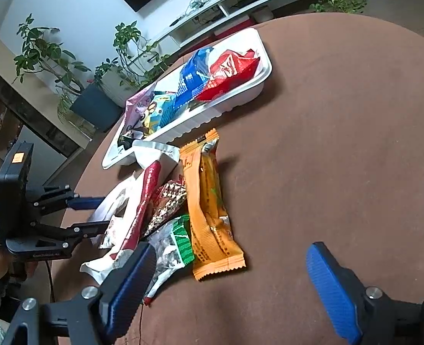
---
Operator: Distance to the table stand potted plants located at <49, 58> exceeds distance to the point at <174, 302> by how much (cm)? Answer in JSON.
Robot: {"answer_cm": 168.8}
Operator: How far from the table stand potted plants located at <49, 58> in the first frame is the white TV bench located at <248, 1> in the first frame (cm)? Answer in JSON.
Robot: {"answer_cm": 205.1}
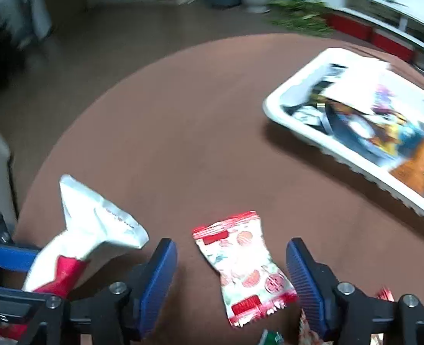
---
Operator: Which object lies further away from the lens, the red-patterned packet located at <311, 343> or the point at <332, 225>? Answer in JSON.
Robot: {"answer": "point at <332, 225>"}
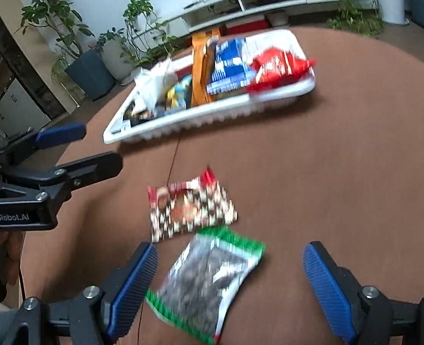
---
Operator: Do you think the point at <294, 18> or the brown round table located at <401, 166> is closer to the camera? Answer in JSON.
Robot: {"answer": "brown round table located at <401, 166>"}
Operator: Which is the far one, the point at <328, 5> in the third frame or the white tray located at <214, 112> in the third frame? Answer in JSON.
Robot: {"answer": "point at <328, 5> in the third frame"}
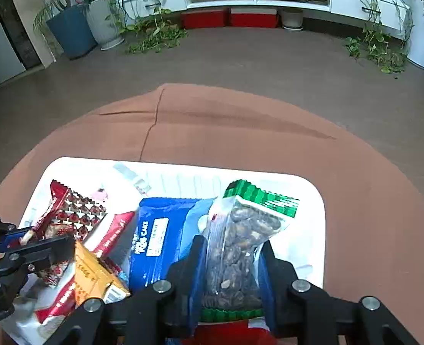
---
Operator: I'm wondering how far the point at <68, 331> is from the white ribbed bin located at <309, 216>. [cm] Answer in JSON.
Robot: {"answer_cm": 14.9}
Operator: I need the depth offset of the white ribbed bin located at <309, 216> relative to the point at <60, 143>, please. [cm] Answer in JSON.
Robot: {"answer_cm": -13.0}
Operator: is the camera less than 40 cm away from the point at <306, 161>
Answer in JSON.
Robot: {"answer": true}
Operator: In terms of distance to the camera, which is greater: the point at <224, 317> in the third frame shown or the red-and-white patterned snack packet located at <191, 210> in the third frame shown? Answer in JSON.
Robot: {"answer": "red-and-white patterned snack packet located at <191, 210> in the third frame shown"}
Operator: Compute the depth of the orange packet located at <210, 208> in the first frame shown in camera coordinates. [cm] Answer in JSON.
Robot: {"answer_cm": 16.1}
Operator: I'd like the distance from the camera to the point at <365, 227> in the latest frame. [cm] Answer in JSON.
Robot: {"answer_cm": 14.6}
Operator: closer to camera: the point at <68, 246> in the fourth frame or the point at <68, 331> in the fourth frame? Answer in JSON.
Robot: {"answer": "point at <68, 331> in the fourth frame"}
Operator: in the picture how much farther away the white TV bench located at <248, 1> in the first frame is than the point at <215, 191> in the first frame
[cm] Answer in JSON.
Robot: {"answer_cm": 133.5}
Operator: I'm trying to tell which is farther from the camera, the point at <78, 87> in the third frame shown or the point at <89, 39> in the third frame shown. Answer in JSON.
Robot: {"answer": "point at <78, 87> in the third frame shown"}
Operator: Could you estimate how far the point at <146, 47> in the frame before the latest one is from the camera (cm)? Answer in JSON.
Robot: {"answer_cm": 178.7}
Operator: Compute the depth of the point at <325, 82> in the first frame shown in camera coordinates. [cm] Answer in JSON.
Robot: {"answer_cm": 19.5}
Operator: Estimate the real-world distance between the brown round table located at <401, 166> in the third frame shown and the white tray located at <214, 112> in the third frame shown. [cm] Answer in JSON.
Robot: {"answer_cm": 17.7}
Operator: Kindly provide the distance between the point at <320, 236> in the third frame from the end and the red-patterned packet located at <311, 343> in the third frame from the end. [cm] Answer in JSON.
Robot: {"answer_cm": 7.7}
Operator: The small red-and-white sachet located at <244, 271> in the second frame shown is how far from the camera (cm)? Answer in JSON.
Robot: {"answer_cm": 14.2}
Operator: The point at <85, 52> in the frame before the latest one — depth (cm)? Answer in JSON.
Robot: {"answer_cm": 180.5}
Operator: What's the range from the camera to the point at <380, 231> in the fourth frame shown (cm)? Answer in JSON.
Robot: {"answer_cm": 14.0}
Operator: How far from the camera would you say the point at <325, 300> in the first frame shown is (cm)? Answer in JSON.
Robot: {"answer_cm": 8.0}
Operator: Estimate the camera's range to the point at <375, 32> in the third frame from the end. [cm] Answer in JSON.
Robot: {"answer_cm": 119.2}
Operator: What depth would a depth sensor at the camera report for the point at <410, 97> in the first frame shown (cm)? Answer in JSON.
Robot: {"answer_cm": 12.8}
